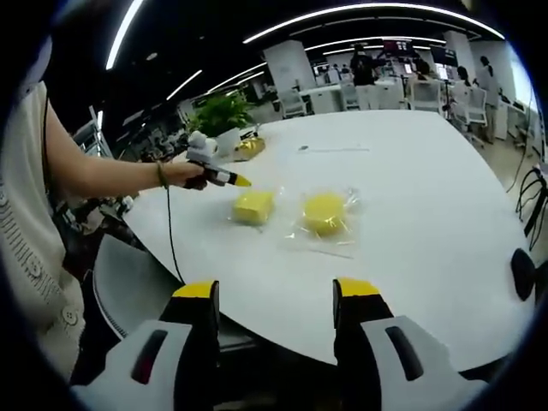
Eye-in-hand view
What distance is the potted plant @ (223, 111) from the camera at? That's 0.80 m.
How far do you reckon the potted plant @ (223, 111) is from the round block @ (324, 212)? It's about 0.76 m.
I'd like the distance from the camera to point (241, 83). 4.46 m or so.
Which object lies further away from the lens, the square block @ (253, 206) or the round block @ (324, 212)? The more distant is the square block.
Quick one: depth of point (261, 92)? It's about 4.64 m away.
